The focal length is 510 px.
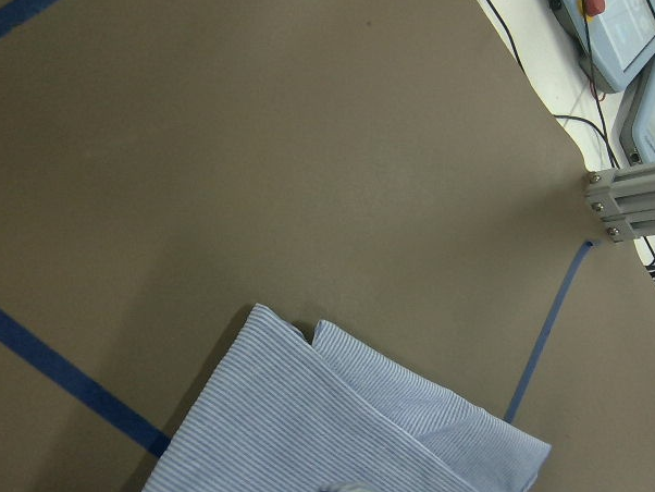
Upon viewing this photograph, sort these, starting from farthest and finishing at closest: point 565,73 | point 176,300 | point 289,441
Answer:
point 565,73 → point 289,441 → point 176,300

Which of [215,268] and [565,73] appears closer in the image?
[215,268]

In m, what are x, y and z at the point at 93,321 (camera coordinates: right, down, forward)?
(-0.108, 0.035, 0.231)

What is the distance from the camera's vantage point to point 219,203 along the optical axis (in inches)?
10.76

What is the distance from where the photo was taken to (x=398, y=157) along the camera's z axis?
0.351 meters

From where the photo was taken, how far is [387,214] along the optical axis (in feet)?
1.112

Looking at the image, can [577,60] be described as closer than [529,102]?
No

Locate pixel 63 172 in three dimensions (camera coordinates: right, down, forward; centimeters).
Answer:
(-12.2, -3.4, 23.2)

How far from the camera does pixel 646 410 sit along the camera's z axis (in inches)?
19.79

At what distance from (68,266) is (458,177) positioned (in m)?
0.273

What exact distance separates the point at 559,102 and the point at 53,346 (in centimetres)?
65.7

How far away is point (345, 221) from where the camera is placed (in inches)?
12.54

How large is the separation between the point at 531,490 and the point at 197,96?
0.368 metres

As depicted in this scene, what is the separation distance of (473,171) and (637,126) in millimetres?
475

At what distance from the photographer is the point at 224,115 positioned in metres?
0.282

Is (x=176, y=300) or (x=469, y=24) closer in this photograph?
(x=176, y=300)

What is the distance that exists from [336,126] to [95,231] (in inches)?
6.32

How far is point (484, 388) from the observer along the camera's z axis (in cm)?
37.1

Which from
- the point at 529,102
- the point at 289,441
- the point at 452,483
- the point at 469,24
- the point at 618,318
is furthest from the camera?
the point at 618,318

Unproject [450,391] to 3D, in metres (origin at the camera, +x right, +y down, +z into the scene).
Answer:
(0.085, 0.100, 0.349)

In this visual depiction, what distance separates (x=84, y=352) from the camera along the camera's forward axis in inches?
8.98

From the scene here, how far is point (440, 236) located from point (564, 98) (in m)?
0.430

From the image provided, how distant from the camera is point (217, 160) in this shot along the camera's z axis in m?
0.276
